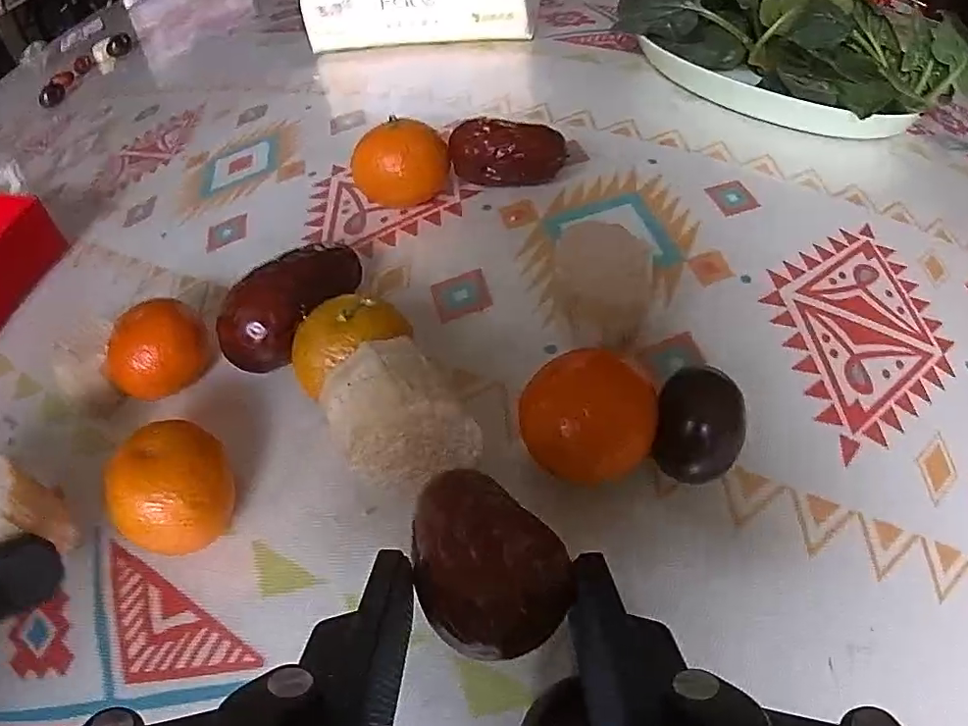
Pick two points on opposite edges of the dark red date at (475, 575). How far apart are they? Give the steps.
Real span ≈ 3.0 cm
Edge pixels: (431, 626), (530, 512)
Apparent span = √((530 − 431)² + (626 − 512)²) = 151 px
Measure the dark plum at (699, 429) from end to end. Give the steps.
Real span ≈ 2.9 cm
Edge pixels: (692, 484), (709, 366)
Apparent span = √((709 − 692)² + (484 − 366)²) = 119 px
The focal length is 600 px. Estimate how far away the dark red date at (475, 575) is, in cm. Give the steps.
Distance = focal length × real span ÷ apparent span = 600 × 3.0 ÷ 151 = 11.9 cm
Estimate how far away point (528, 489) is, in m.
0.153
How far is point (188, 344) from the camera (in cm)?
17.0
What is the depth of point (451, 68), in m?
0.294
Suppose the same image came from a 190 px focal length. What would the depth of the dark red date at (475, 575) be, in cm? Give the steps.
Distance = focal length × real span ÷ apparent span = 190 × 3.0 ÷ 151 = 3.8 cm
